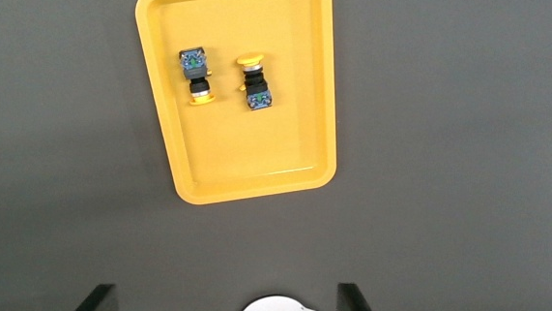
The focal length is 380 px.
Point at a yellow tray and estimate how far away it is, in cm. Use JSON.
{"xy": [251, 169], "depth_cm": 63.3}
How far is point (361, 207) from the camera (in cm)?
68.2
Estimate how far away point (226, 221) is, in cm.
67.5
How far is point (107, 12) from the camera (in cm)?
51.9
